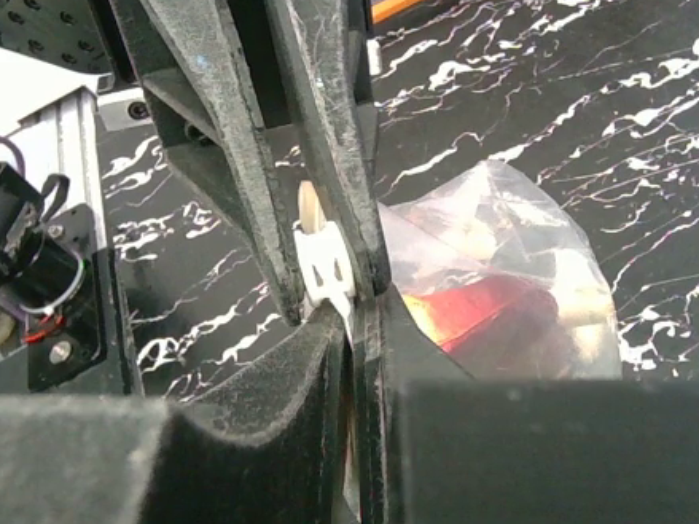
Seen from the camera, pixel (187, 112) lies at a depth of 14 centimetres.
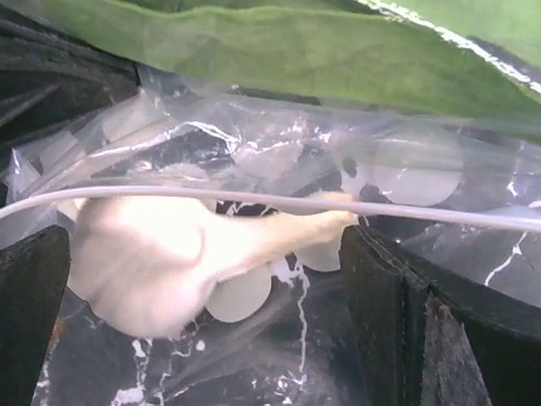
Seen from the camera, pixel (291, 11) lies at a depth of 14 centimetres.
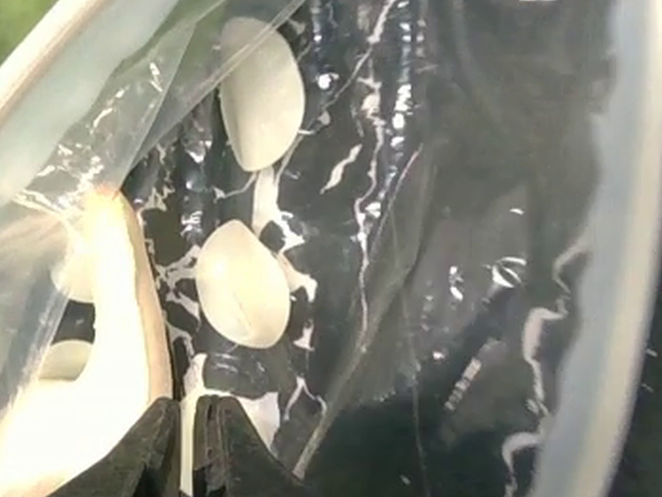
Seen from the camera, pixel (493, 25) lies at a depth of 15 centimetres.
